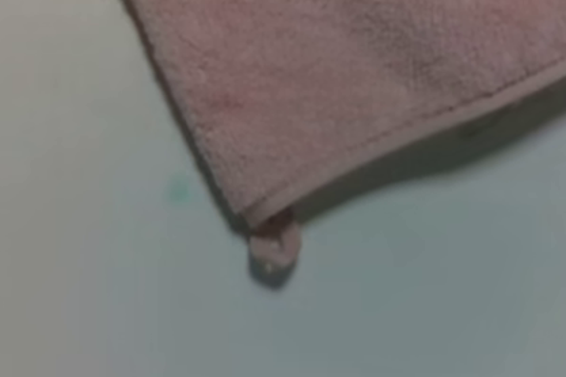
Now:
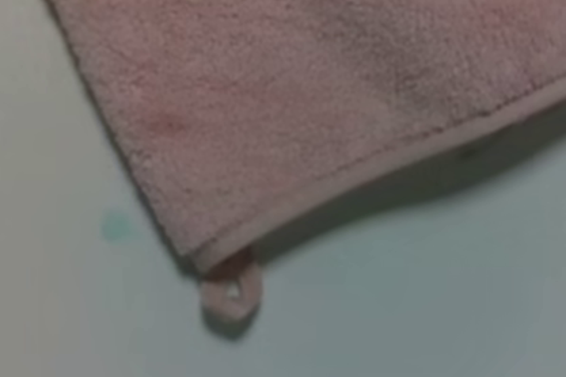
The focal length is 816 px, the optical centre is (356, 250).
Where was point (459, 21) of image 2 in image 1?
[465, 18]
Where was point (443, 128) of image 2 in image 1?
[453, 106]
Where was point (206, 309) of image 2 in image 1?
[254, 260]
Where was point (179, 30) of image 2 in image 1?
[236, 25]
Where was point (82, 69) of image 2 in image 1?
[155, 56]
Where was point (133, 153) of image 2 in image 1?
[197, 126]
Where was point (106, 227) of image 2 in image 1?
[172, 190]
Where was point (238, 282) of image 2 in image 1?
[280, 239]
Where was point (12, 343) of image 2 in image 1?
[95, 287]
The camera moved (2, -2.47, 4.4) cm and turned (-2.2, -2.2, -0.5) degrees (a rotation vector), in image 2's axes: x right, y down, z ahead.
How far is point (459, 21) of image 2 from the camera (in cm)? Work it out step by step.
In image 1: (465, 18)
Lens distortion: small
Corrected for the turn = (465, 18) rotated by (2.2, 2.2, 0.5) degrees = (501, -17)
Parallax in x = 501 - 459 = 42 px
Pixels from centre = 501 - 356 = 145 px
Depth = (focal length * move right - pixels from centre * move ahead) / parallax = (816 * 2 - 145 * 4.4) / 42 = (1632 - 638) / 42 = 994 / 42 = 23.7 cm
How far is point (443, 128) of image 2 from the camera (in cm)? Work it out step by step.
In image 1: (453, 106)
Lens distortion: small
Corrected for the turn = (453, 106) rotated by (2.2, 2.2, 0.5) degrees = (487, 74)
Parallax in y = 74 - 128 = -54 px
Pixels from centre = 74 - 250 = -176 px
Depth = (focal length * move down - pixels from centre * move ahead) / parallax = (816 * (-2.47) - (-176) * 4.4) / (-54) = (-2015.52 - (-774.4)) / (-54) = -1241.12 / (-54) = 23.0 cm
